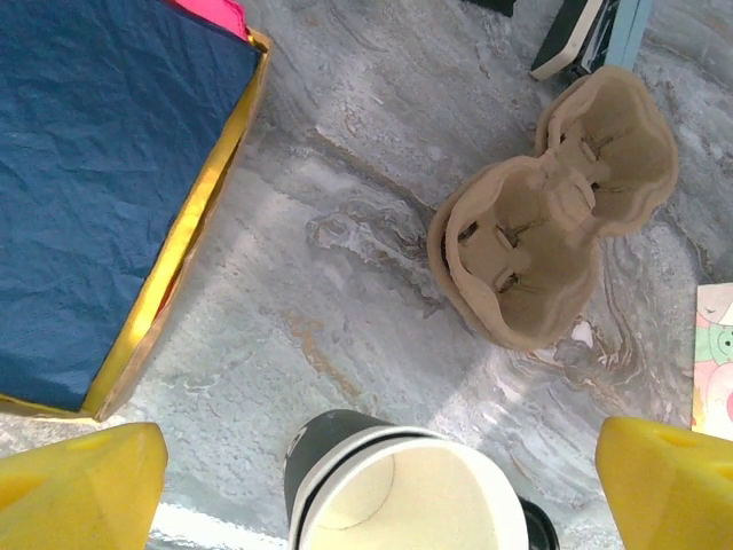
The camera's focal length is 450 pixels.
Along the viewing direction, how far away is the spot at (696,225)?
0.397 m.
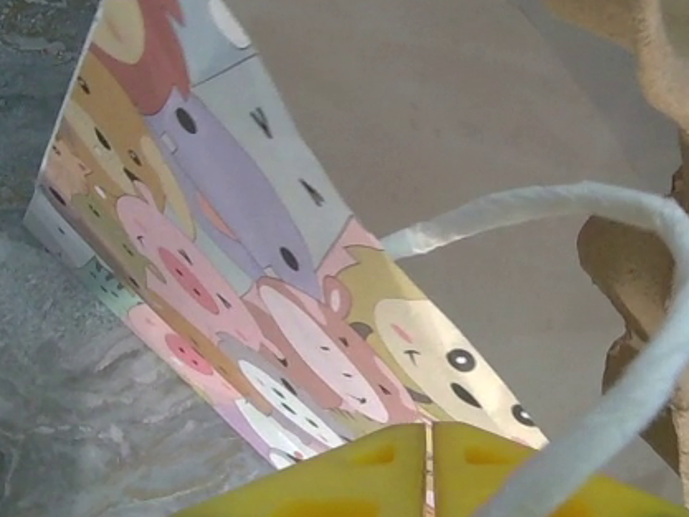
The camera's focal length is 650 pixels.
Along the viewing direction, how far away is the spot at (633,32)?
0.090 m.
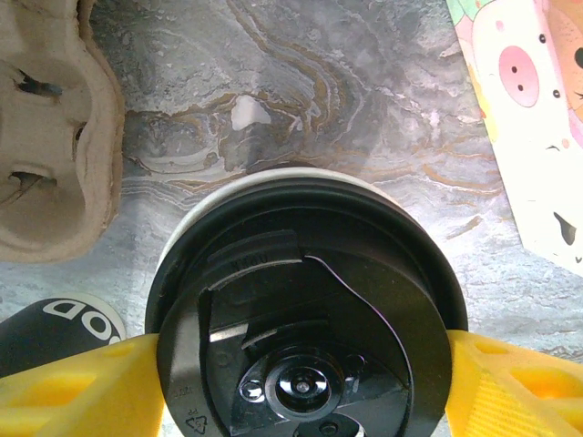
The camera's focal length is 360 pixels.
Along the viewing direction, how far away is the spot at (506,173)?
0.208 m.
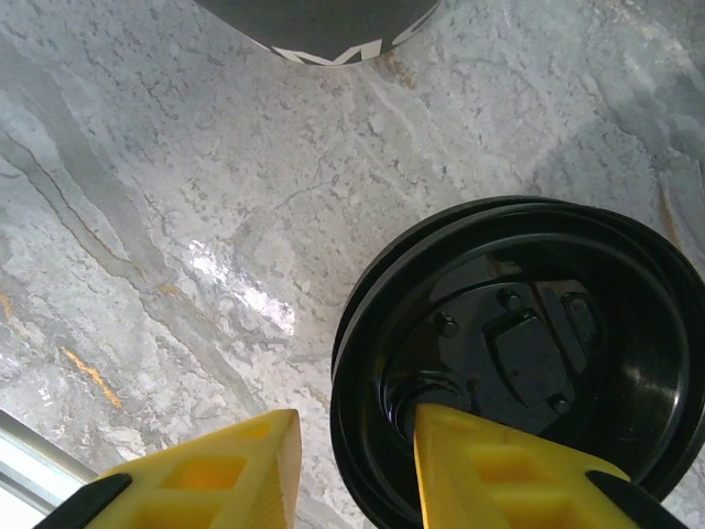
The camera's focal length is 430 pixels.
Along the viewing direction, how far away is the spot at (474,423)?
0.081 m.
